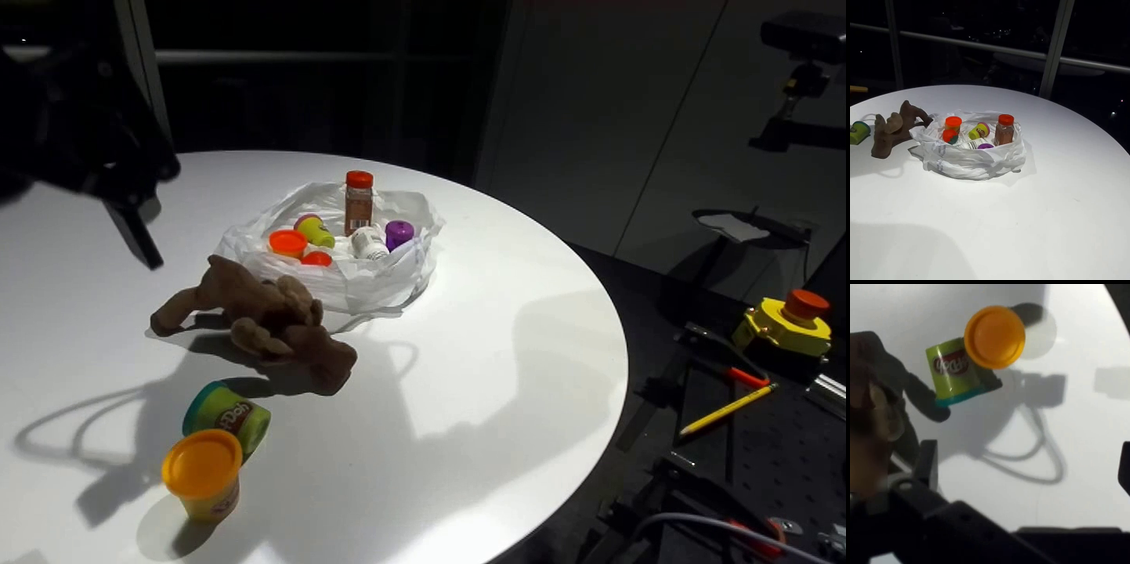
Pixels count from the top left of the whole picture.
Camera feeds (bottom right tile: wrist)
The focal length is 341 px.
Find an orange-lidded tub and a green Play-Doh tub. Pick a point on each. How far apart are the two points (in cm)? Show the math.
Orange-lidded tub: pixel (994, 337), depth ≈ 28.4 cm
Green Play-Doh tub: pixel (953, 371), depth ≈ 31.3 cm
Difference in the image plane ≈ 4.3 cm
Depth difference = 31.3 - 28.4 = 2.9 cm
Straight-line distance = √(difference in the image plane² + depth difference²) = √(4.3² + 2.9²) = 5.2 cm
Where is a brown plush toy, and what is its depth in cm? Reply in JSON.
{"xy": [852, 371], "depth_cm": 32.8}
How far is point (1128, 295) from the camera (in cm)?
101.2
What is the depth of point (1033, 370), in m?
0.340
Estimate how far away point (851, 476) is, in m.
0.339
